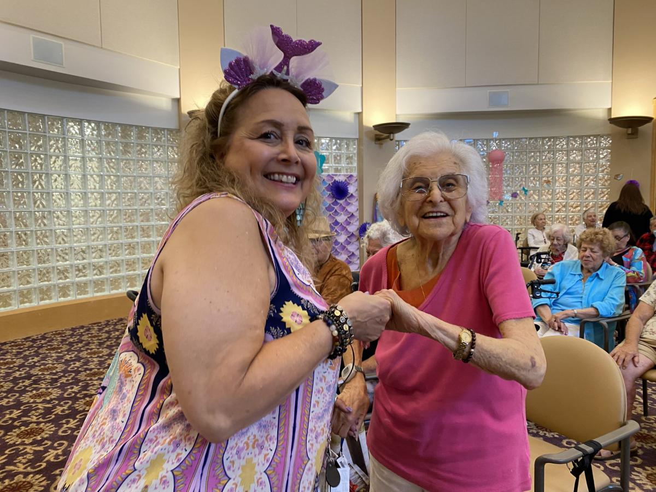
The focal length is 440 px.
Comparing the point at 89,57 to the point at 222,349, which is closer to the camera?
the point at 222,349

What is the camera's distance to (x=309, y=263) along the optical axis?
3.77ft

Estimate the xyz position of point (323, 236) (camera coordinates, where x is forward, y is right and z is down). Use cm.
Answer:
(321, -3, -7)

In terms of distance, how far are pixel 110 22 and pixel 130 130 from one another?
135 centimetres

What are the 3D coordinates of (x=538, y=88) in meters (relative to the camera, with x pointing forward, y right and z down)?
(7.68, 3.66, -2.74)

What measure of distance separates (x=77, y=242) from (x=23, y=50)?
2.32 metres

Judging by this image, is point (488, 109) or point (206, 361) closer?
point (206, 361)

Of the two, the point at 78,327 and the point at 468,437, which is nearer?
the point at 468,437

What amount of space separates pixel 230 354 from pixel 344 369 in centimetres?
72

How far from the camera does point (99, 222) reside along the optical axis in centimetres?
596

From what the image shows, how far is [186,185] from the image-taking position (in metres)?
0.96

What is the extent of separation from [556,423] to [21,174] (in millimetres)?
5996

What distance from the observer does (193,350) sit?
0.64 m

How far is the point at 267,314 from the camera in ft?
2.46

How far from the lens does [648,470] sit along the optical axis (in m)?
2.54

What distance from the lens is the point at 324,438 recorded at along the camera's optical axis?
3.13 feet

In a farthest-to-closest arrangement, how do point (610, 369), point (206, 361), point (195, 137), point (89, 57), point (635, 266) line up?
1. point (89, 57)
2. point (635, 266)
3. point (610, 369)
4. point (195, 137)
5. point (206, 361)

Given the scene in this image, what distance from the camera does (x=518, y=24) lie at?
302 inches

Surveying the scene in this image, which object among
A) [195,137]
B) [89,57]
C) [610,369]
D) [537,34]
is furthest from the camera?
[537,34]

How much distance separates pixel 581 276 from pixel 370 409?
239cm

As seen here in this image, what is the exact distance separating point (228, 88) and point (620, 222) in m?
4.99

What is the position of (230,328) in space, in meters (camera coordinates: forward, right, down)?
(0.66, -0.15, 0.12)

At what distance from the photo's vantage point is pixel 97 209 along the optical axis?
233 inches
